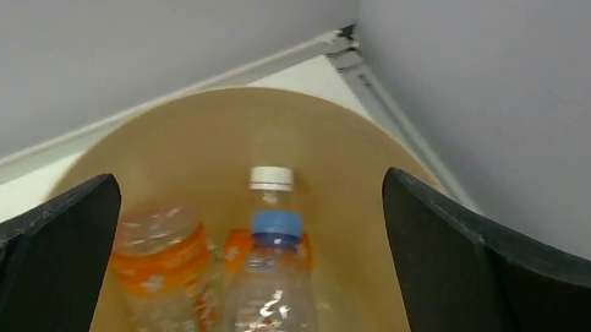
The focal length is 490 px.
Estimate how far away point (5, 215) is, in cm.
53.1
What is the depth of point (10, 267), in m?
0.087
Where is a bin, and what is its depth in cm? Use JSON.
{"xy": [362, 153], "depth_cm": 28.8}
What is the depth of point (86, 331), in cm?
12.3
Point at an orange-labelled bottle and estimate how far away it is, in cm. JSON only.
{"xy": [159, 281], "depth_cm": 28.9}
